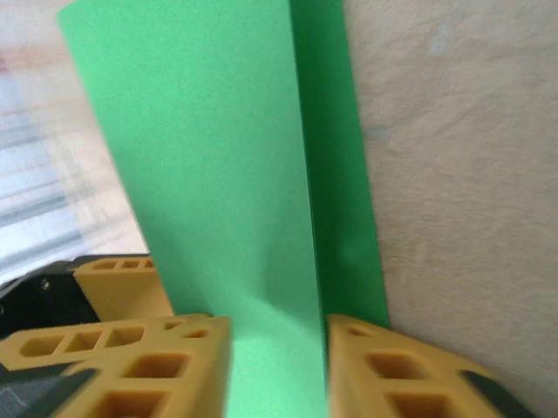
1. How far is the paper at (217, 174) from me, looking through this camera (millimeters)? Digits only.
90
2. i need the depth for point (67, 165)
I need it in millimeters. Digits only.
394
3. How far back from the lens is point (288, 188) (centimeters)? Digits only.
8.0
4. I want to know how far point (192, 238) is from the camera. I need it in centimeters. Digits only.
10.6
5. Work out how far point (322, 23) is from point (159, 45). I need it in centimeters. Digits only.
4.3
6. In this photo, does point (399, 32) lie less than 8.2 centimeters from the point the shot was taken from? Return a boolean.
True
